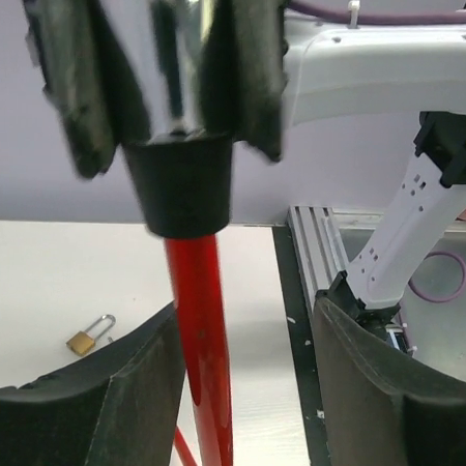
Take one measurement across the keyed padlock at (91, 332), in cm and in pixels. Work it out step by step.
True size ≈ 7.3 cm
Edge pixels: (73, 351), (109, 315)
Size in the image = √((109 − 73)² + (351 − 315)²) = 51 px
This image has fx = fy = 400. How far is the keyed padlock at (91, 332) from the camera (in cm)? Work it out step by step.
Distance = focal length × true size ÷ size in the image = 400 × 7.3 ÷ 51 = 57.3 cm
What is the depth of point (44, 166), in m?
0.697
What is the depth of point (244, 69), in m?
0.065
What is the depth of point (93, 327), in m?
0.588
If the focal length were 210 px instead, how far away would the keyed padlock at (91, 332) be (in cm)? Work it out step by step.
Distance = focal length × true size ÷ size in the image = 210 × 7.3 ÷ 51 = 30.1 cm
